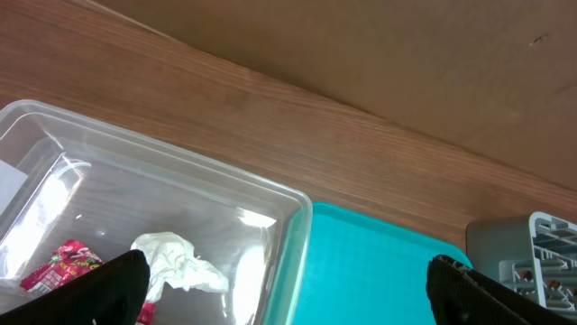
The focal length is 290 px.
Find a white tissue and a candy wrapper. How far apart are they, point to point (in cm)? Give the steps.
White tissue: pixel (187, 272), depth ≈ 31.9 cm
Candy wrapper: pixel (75, 261), depth ≈ 30.5 cm
Offset in the image plane ≈ 11.5 cm
Depth offset = 31.9 − 30.5 = 1.4 cm
Total distance = √(offset in the image plane² + depth offset²) = √(11.5² + 1.4²) = 11.6 cm
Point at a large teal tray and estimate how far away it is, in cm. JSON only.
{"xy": [370, 257], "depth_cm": 42.6}
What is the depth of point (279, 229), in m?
0.40
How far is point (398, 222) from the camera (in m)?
0.47
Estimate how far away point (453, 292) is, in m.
0.08
